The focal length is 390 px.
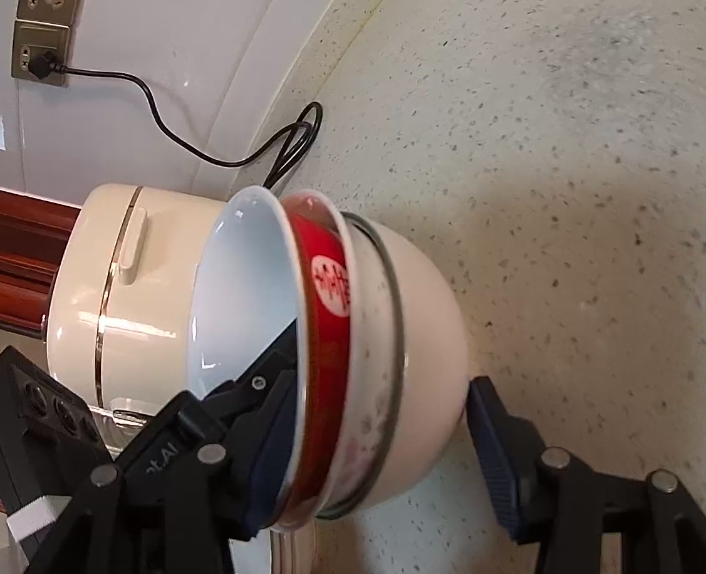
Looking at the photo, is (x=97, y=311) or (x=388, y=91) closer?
(x=388, y=91)

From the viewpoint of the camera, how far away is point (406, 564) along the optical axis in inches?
5.07

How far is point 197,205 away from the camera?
0.387m

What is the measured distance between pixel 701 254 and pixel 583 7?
0.365 feet

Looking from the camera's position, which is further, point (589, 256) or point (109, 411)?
point (109, 411)

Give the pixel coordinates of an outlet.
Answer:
(20, 69)

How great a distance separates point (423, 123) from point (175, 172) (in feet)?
1.292

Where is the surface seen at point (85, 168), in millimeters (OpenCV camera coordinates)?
(-383, -166, 433)

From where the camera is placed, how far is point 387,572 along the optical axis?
0.137 metres

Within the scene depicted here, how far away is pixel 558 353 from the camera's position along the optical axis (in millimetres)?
99

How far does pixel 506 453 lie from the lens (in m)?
0.075

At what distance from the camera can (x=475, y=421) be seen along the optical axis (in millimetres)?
95

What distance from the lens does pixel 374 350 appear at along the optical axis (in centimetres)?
8.4

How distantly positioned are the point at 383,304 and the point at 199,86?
40.2cm

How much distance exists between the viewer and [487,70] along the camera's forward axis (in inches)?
5.92

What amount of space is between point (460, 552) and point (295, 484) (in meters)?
0.074

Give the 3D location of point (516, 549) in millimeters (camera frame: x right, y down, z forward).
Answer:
(49, 81, 91)

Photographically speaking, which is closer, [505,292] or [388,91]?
[505,292]
